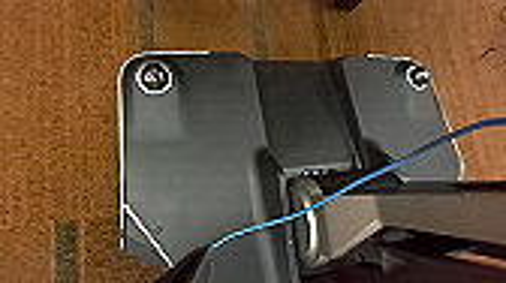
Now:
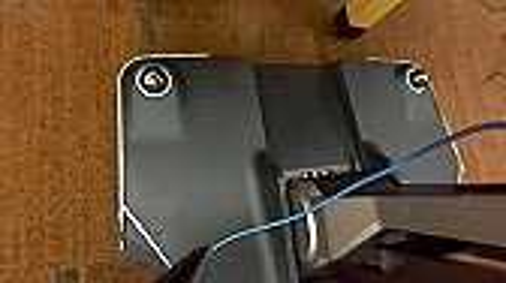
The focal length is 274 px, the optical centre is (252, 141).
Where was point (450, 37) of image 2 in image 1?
[447, 13]
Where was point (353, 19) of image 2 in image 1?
out of view
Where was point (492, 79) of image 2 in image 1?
[488, 55]
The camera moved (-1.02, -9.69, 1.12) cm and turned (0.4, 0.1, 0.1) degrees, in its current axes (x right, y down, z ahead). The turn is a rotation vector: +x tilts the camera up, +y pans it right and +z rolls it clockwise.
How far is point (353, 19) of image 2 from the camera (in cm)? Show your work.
Same point in image 1: out of view, so can't triangulate
Estimated depth ≈ 84.9 cm
